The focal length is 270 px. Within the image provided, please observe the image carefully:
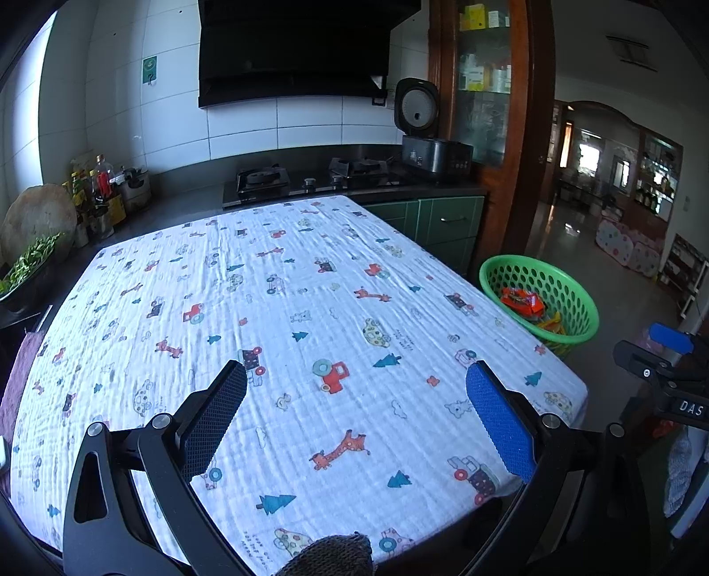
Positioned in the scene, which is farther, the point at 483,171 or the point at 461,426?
the point at 483,171

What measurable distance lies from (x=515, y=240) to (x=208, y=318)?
4.508 feet

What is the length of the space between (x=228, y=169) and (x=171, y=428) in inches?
50.96

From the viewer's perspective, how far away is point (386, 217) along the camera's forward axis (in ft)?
3.200

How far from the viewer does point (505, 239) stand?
117.1 cm

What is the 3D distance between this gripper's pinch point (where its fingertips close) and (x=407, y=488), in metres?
0.138

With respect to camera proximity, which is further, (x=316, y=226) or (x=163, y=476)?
(x=316, y=226)

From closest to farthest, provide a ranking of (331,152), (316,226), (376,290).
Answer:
1. (376,290)
2. (316,226)
3. (331,152)

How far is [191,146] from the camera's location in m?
0.953

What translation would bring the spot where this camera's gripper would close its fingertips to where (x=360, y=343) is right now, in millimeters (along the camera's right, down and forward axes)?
(4, 31, 176)

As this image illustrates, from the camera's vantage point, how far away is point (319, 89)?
1.017 m

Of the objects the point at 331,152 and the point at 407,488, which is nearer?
the point at 407,488

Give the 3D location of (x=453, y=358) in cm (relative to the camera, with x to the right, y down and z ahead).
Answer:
(10.9, 8.1, 28.8)

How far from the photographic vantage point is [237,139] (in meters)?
1.041

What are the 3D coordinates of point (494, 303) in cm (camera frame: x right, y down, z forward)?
(20.5, 2.6, 37.3)

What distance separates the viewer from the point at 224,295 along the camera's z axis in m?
0.373

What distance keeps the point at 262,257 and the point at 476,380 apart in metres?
0.437

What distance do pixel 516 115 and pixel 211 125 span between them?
1.346 metres

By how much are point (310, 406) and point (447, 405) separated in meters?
0.132

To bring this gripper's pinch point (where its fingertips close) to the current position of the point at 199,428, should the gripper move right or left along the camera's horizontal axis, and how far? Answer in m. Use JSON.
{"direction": "left", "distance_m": 0.049}

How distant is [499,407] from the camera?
0.080 meters

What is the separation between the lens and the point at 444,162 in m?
1.013

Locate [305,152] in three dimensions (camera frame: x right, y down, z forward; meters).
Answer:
(-0.247, -0.650, 1.204)

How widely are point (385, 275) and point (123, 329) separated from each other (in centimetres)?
42.5

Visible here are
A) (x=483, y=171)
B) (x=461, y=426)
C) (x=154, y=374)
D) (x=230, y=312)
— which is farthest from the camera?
(x=483, y=171)

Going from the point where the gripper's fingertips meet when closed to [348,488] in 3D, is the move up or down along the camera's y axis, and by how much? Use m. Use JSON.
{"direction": "down", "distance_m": 0.124}

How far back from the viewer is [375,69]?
3.342 feet
